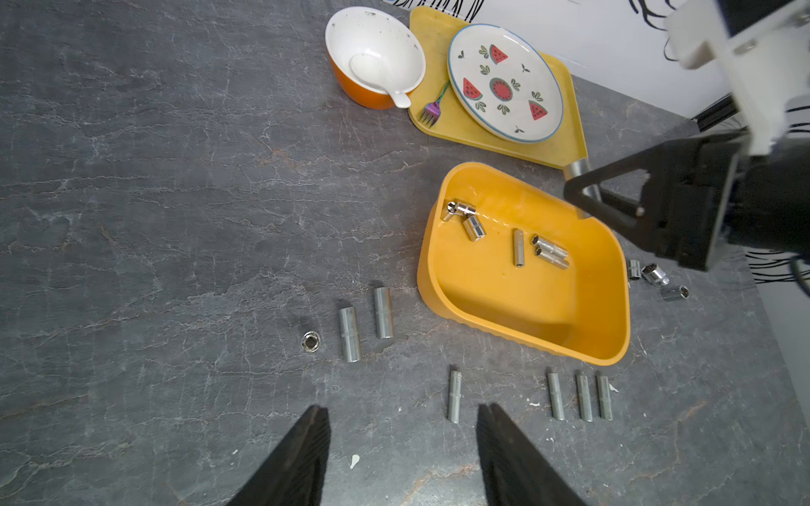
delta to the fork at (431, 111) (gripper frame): Right: 4.0 cm / up: 7.8 cm / forward: 36.3 cm.
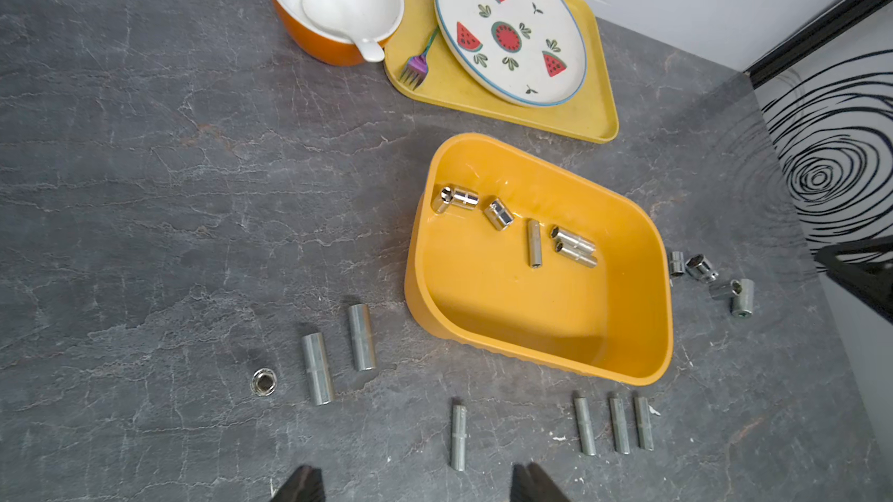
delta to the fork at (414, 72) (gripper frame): Left: 0.2 cm / up: 10.0 cm / forward: 35.1 cm.
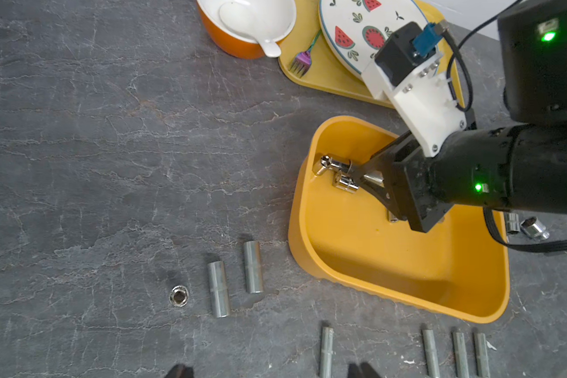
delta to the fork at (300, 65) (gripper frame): Right: 4.0 cm / up: 7.5 cm / forward: 36.4 cm.
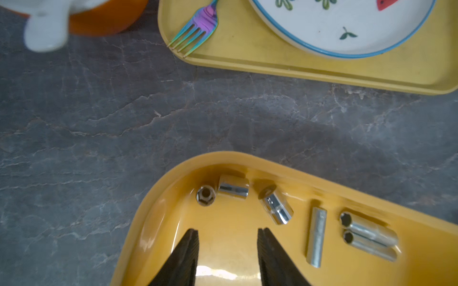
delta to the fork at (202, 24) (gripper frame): Left: 2.3 cm / up: 11.4 cm / forward: 11.7 cm.
